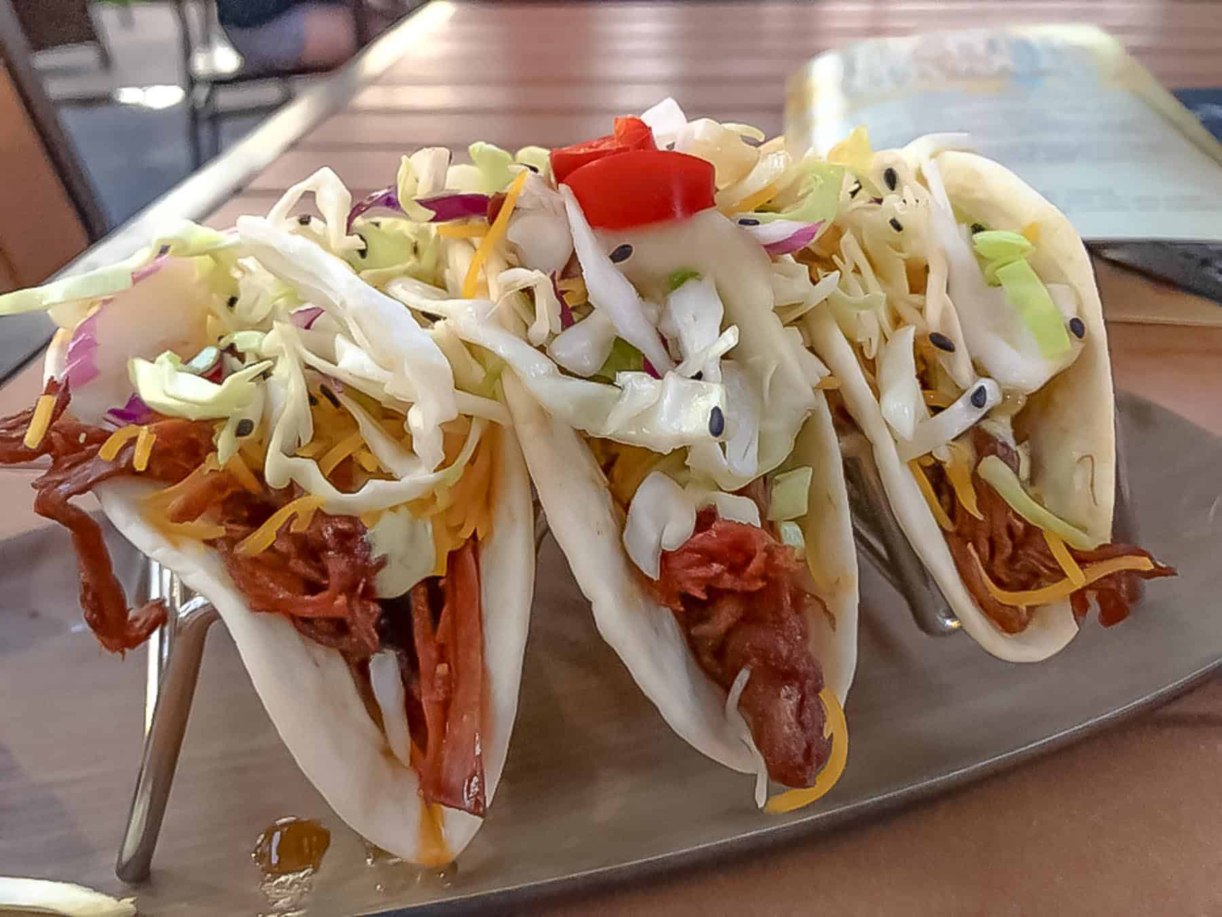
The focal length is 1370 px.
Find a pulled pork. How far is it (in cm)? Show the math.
Position in the image: (754, 634)
Endpoints: (700, 512), (812, 783)
Span in the image = √((812 − 700)² + (783 − 512)²) = 293 px
True span ≈ 4.6 cm
Distance = focal length × true span / span in the image = 1370 × 4.6 / 293 = 21.5 cm
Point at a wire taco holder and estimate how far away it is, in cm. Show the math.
Position in the image: (195, 623)
Endpoints: (144, 718), (1127, 476)
Span in the image = √((1127 − 144)² + (718 − 476)²) = 1012 px
True span ≈ 17.3 cm
Distance = focal length × true span / span in the image = 1370 × 17.3 / 1012 = 23.4 cm
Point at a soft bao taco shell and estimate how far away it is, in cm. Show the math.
Position in the image: (326, 678)
Endpoints: (48, 370), (506, 740)
Span in the image = √((506 − 48)² + (740 − 370)²) = 589 px
True span ≈ 9.2 cm
Distance = focal length × true span / span in the image = 1370 × 9.2 / 589 = 21.4 cm
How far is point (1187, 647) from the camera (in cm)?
25.6
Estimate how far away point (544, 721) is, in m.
0.25
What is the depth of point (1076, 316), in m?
0.24
